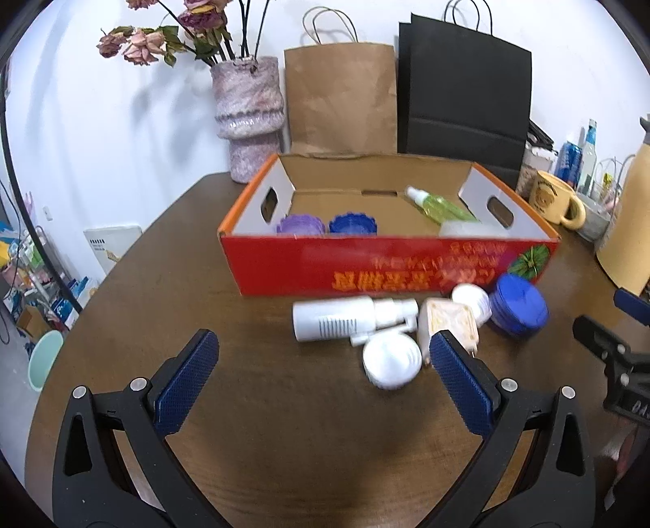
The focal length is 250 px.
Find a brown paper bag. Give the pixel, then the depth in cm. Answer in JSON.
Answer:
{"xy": [341, 98], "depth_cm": 37.8}

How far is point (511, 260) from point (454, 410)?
142 mm

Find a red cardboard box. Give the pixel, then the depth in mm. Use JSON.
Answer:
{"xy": [390, 264], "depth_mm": 190}

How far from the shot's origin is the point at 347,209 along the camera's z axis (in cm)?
34.9

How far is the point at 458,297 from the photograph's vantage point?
0.639ft

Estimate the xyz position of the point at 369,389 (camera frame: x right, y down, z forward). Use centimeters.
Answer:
(3.2, 9.1, 15.3)

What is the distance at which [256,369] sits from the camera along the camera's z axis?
0.167m

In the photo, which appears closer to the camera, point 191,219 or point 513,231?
point 513,231

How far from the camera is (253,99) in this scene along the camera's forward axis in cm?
34.0

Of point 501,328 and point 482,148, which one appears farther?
point 482,148

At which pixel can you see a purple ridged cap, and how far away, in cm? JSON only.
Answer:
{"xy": [300, 224], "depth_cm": 27.7}

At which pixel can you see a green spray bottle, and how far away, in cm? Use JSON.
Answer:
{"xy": [441, 207], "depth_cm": 30.6}

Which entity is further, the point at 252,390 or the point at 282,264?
the point at 282,264

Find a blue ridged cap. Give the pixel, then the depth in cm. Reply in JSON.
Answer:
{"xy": [352, 223], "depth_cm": 28.3}

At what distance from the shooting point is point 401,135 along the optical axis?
1.297 feet

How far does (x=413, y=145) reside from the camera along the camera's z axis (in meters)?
0.377

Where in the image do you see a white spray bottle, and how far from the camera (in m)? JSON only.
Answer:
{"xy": [337, 319], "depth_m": 0.174}

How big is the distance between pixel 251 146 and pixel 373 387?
1.356ft

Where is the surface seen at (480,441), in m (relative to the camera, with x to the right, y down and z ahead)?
(0.106, 0.124, 0.109)

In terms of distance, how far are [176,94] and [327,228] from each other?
1.653ft

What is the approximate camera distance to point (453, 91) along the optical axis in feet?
1.009

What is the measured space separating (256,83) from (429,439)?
484 mm

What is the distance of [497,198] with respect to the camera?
0.919 feet
